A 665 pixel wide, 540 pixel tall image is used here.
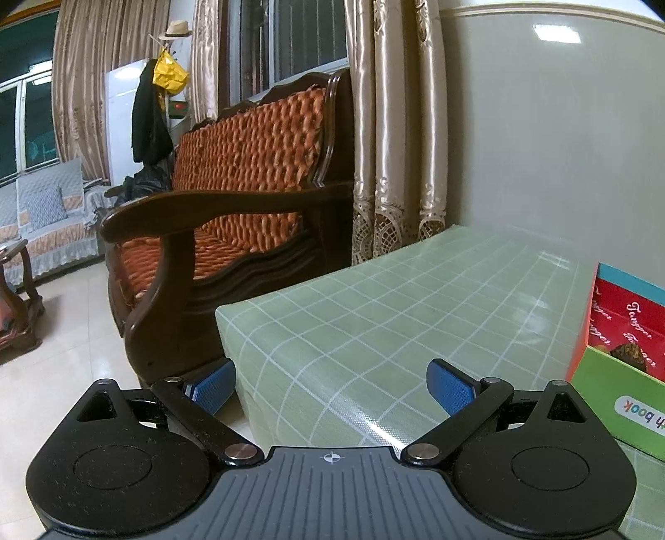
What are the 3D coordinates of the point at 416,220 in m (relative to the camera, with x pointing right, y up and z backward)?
(0.198, 0.156, -0.693)

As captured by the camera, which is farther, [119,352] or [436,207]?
[119,352]

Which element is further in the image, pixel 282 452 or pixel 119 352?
pixel 119 352

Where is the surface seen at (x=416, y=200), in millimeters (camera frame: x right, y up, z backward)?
(195, 200, -674)

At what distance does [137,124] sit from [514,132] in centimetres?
212.2

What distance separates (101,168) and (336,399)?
311.5 centimetres

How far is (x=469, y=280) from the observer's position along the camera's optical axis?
1.203 feet

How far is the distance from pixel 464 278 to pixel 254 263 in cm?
47.7

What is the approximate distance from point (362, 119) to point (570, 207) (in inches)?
18.29

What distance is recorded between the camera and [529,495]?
0.04 m

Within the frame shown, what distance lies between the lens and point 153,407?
8.0cm

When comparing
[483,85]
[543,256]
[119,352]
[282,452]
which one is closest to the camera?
[282,452]

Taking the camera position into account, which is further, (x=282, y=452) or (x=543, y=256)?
(x=543, y=256)

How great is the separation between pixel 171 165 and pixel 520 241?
6.676 ft

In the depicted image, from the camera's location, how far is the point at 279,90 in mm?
889

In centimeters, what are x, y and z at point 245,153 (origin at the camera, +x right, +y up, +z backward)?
(-30.1, 47.7, -100.1)

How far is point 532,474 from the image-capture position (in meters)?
0.04

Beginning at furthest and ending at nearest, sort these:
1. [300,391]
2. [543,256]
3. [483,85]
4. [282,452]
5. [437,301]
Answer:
[483,85] → [543,256] → [437,301] → [300,391] → [282,452]

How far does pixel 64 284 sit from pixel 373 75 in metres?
2.21

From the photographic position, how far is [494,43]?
1.450 ft

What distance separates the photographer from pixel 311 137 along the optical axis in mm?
731

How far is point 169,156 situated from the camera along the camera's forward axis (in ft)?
5.86

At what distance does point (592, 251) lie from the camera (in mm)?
445
